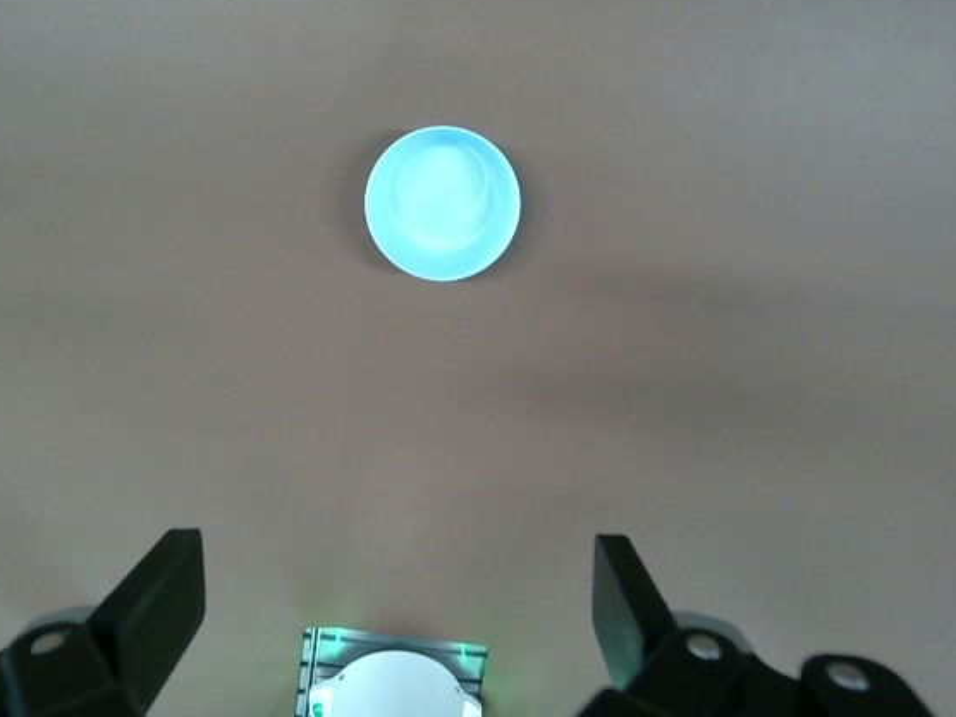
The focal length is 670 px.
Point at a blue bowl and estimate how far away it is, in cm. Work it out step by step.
Pixel: (441, 202)
Endpoints: (388, 148), (497, 257)
Span in the image = √((497 − 388)² + (257 − 148)²) = 154 px
True span ≈ 12.1 cm
Distance = focal length × true span / span in the image = 670 × 12.1 / 154 = 52.6 cm
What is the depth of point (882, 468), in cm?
64.0
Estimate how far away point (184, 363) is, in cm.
59.7
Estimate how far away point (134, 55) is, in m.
0.515
